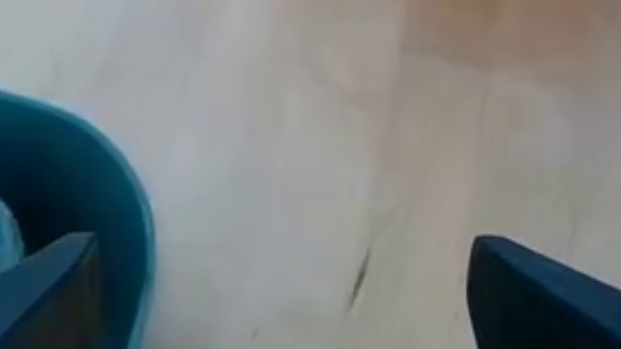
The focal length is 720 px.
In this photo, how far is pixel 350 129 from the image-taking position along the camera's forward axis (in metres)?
0.35

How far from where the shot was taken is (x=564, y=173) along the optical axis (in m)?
0.36

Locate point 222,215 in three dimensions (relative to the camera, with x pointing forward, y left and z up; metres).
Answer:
(0.319, 0.041, -0.018)

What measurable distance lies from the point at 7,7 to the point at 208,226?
0.16 metres

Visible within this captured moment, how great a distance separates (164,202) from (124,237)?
121 millimetres

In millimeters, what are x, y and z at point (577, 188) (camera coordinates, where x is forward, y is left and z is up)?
(355, -121, -6)

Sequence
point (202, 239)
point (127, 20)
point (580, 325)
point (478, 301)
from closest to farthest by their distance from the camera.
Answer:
point (580, 325) → point (478, 301) → point (202, 239) → point (127, 20)

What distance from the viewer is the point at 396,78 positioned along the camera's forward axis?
36.6cm

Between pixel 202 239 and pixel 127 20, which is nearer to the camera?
pixel 202 239

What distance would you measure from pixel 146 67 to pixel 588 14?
0.24 m

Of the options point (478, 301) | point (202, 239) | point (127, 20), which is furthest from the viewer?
point (127, 20)

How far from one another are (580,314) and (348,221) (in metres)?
0.24

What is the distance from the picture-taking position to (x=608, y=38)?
1.304ft

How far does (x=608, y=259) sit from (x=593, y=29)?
5.06 inches

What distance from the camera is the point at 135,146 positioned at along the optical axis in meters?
0.33

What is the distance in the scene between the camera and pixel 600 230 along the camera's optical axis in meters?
0.35

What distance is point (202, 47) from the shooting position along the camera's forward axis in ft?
1.17

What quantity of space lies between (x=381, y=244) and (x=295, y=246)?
0.126ft

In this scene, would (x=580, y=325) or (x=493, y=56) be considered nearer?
(x=580, y=325)

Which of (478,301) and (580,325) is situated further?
(478,301)

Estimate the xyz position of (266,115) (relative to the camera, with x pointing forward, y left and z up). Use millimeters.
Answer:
(345, 23, 28)

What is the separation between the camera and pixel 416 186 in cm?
34.1

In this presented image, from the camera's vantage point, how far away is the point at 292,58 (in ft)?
1.19
